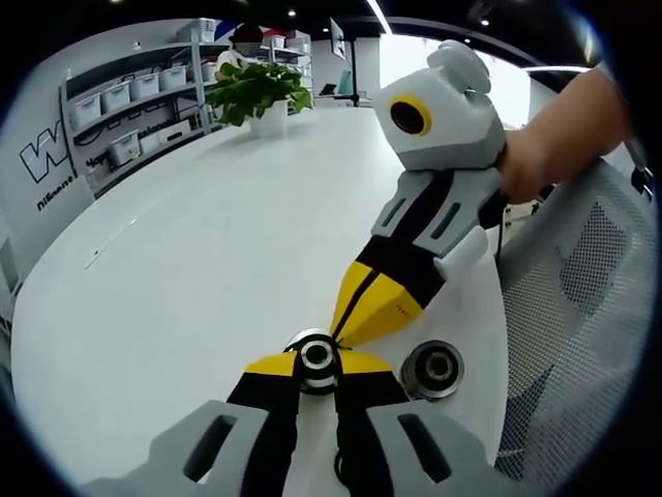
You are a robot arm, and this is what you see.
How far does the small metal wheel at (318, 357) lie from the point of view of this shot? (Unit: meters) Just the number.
0.127
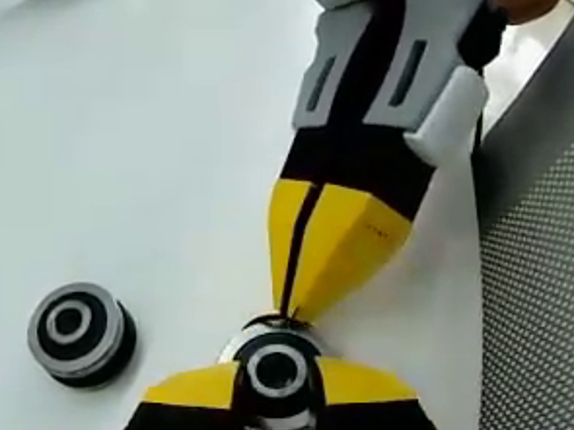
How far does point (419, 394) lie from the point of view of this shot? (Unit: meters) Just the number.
0.138
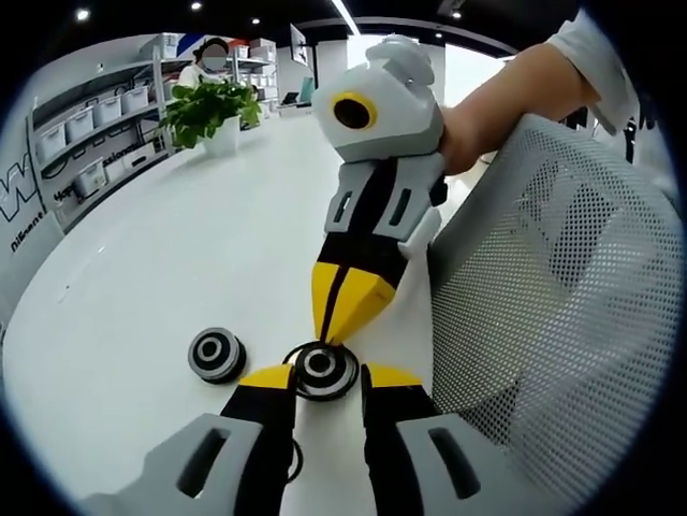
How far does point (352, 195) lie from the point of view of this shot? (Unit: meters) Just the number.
0.154
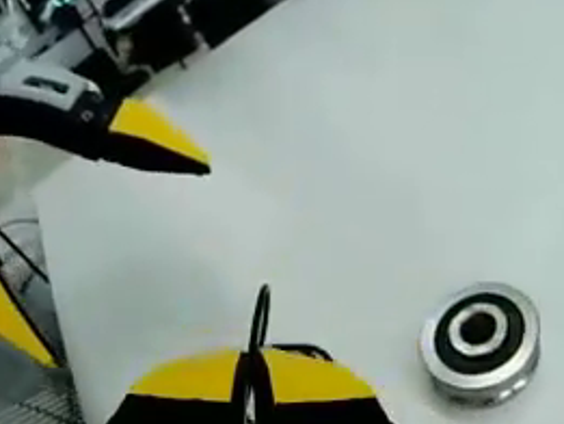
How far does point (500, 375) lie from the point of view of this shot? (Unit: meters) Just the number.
0.127
